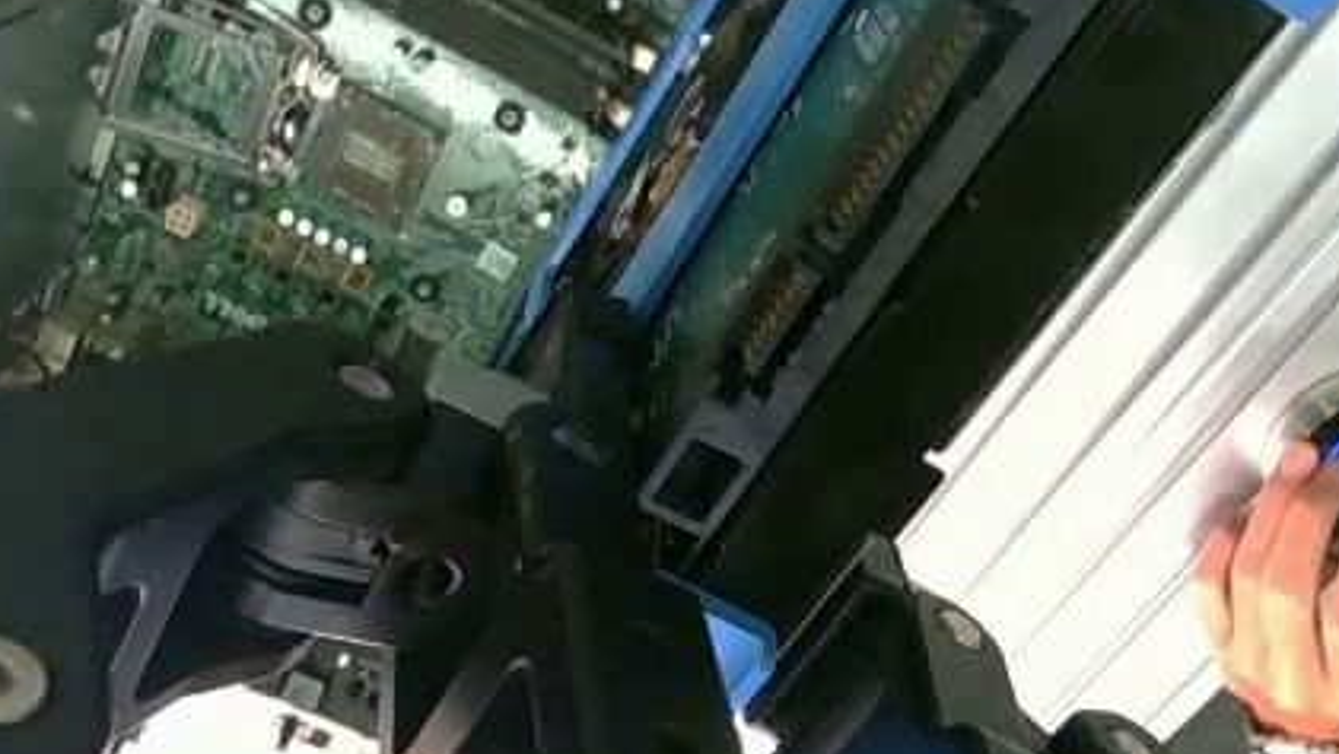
Which vertical edge of the frame is not the closest one to the processor chip @ (373,157), left or right? right
If the image were mistakenly rotated a full 360 degrees, which side of centre would the processor chip @ (373,157) land on, right or left? left
